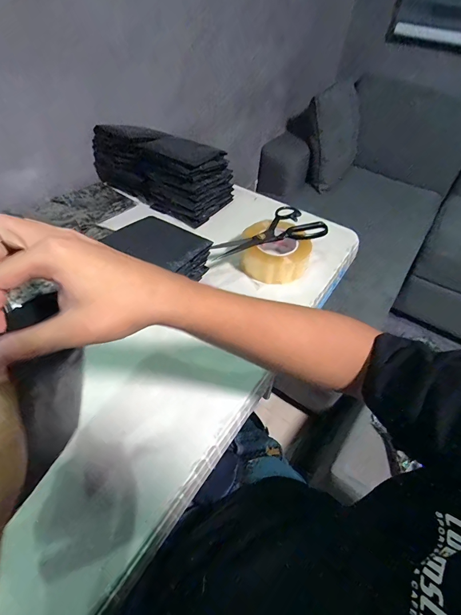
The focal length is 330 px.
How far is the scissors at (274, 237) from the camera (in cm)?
63.9
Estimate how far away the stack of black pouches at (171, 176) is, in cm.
75.5
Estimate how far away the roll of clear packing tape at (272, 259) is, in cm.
63.5
